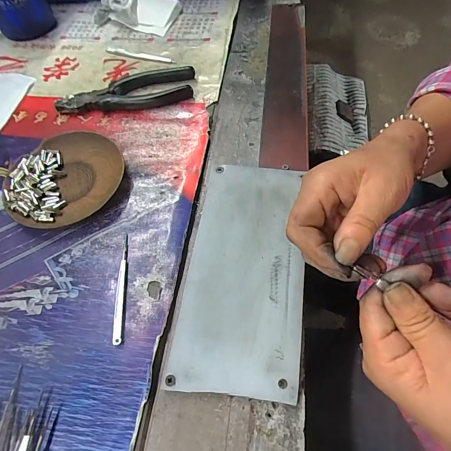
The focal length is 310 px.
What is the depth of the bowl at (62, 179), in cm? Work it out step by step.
Edges: (0, 173), (124, 173)
True size across the view ≈ 12.4 cm
Apparent size = 124 − 0 = 124 px
Depth = focal length × true size / apparent size = 310 × 12.4 / 124 = 31.0 cm
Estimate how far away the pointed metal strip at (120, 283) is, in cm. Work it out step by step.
Edges: (126, 234), (116, 346)
True size across the view ≈ 9.4 cm
Apparent size = √((126 − 116)² + (346 − 234)²) = 112 px
Depth = focal length × true size / apparent size = 310 × 9.4 / 112 = 26.0 cm
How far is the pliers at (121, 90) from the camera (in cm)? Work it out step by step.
Edges: (55, 102), (193, 79)
True size across the view ≈ 17.1 cm
Apparent size = √((193 − 55)² + (102 − 79)²) = 140 px
Depth = focal length × true size / apparent size = 310 × 17.1 / 140 = 37.9 cm
